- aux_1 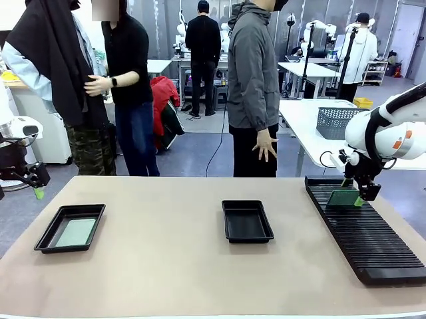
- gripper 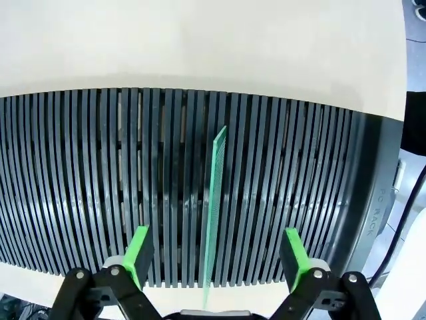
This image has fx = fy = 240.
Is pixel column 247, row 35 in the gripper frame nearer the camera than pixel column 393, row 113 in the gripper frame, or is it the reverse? Pixel column 247, row 35 in the gripper frame.
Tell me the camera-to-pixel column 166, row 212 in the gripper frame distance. About 186mm.
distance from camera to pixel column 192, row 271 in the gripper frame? About 207mm.
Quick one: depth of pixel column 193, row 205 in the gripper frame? About 188mm.
